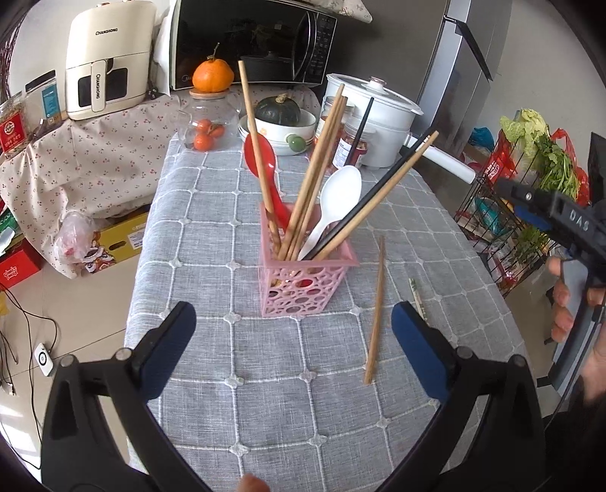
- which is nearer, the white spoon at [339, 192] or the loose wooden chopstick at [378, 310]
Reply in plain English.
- It looks like the white spoon is nearer.
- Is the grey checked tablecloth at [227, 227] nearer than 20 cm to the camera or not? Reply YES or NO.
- NO
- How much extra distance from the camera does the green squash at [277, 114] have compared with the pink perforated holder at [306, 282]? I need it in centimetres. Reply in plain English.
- The green squash at [277, 114] is 21.8 cm farther back.
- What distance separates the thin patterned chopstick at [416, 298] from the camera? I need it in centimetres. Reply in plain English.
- Estimated at 28.8 cm.
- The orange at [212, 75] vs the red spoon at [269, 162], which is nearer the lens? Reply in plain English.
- The red spoon, it seems.
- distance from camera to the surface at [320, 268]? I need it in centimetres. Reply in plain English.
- It's roughly 18.9 cm from the lens.
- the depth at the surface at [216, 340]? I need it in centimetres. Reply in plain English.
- Estimated at 21.0 cm.
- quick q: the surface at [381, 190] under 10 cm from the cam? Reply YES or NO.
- NO
